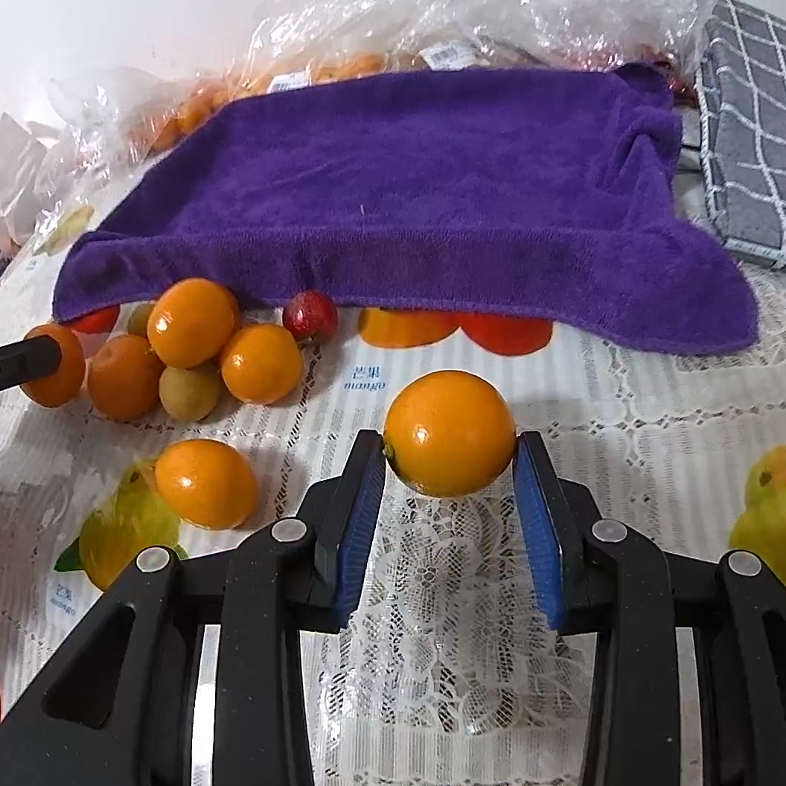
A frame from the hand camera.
Q1. In a y-up frame laid over the photo, is the y component of the offset vector from the red fruit located at (310, 314) toward the loose kumquat negative or positive?
A1. negative

Q2. If the goal is to get the loose kumquat nearer the photo's vertical midline, should I tap its right or left side?
A2. left

